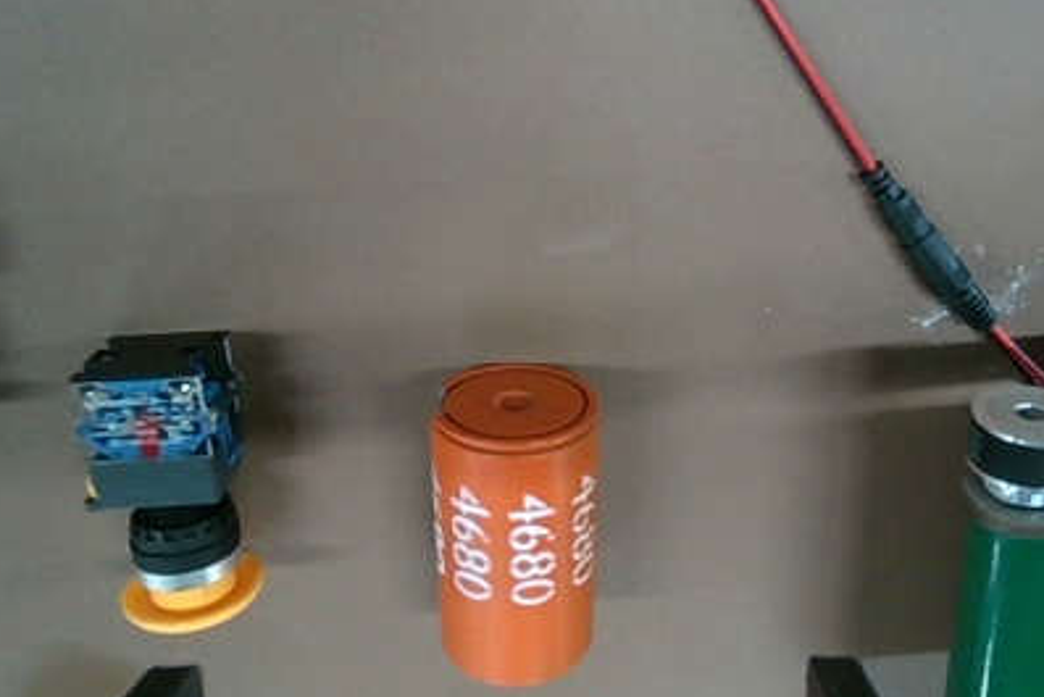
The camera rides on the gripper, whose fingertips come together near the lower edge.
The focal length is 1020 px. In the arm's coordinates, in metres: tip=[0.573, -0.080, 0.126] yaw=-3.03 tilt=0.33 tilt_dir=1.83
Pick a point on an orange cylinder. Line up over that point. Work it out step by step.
Orange cylinder: at (511, 424)
Going straight down, the gripper lands at: (513, 329)
Offset right in the picture ≈ -0.001 m
Offset up in the picture ≈ -0.012 m
Picture right, in the arm's axes = (cos(yaw), sin(yaw)) = (cos(-3.03), sin(-3.03)) = (-0.994, -0.111)
Picture up, in the arm's axes = (-sin(yaw), cos(yaw)) = (0.111, -0.994)
Move = offset right × picture right + offset up × picture up = -0.001 × (-0.994, -0.111) + (-0.012) × (0.111, -0.994) = (0.000, 0.012) m
New position = tip + move = (0.573, -0.080) + (0.000, 0.012) = (0.573, -0.068) m
Distance to move = √(0.000² + 0.012²) = 0.012 m
Lined up to begin with (within 0.02 m)? 0.012 < 0.02, so yes
